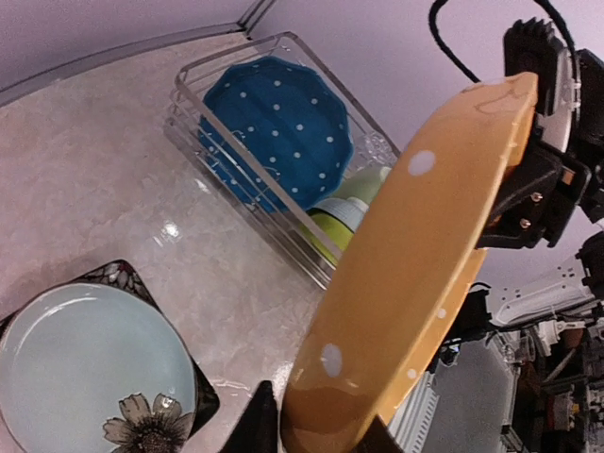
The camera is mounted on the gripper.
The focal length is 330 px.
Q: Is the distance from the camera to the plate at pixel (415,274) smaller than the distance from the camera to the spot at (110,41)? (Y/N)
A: Y
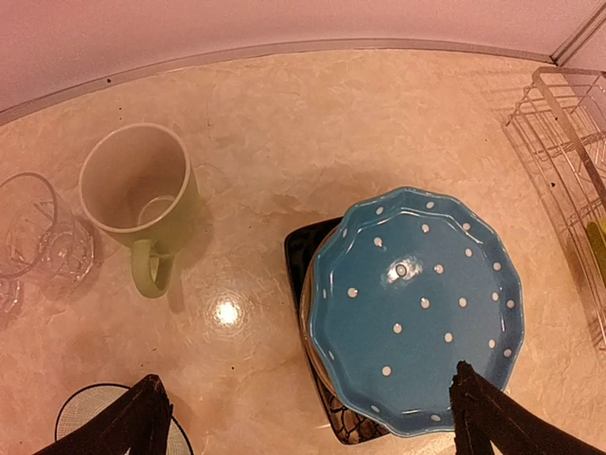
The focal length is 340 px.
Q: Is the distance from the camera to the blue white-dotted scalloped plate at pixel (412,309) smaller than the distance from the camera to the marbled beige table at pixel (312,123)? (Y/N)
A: Y
